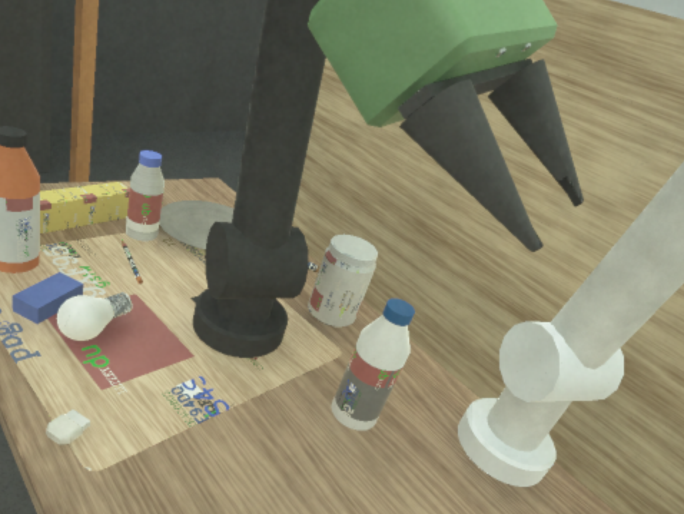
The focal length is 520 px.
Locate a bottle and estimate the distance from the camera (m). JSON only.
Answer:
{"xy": [145, 198], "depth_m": 0.737}

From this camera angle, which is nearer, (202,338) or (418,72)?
(418,72)

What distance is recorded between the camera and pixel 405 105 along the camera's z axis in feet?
0.71

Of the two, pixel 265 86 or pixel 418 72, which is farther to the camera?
pixel 265 86

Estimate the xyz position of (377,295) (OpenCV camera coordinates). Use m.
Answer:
(0.072, 0.082, 1.081)

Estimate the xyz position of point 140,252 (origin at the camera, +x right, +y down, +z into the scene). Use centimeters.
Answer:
(-29.4, -0.6, 74.2)

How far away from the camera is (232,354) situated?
1.981 ft

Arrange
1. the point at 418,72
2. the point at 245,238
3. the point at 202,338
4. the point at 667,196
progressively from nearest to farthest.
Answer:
1. the point at 418,72
2. the point at 667,196
3. the point at 245,238
4. the point at 202,338

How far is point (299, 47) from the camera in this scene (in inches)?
19.89

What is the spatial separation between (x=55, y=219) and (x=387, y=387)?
0.52 m

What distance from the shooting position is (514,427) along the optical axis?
56.4 centimetres

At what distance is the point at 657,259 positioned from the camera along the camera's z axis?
0.45 metres

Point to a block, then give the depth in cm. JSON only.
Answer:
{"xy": [46, 297], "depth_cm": 56.8}

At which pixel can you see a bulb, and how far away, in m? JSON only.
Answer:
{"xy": [90, 314], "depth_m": 0.536}

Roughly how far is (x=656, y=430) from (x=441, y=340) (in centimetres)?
36.3

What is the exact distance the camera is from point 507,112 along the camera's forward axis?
0.29 metres

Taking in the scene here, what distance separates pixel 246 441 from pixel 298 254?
213 mm

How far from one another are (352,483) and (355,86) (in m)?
0.41

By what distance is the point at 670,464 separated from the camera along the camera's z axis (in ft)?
2.41

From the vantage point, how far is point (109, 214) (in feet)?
2.57
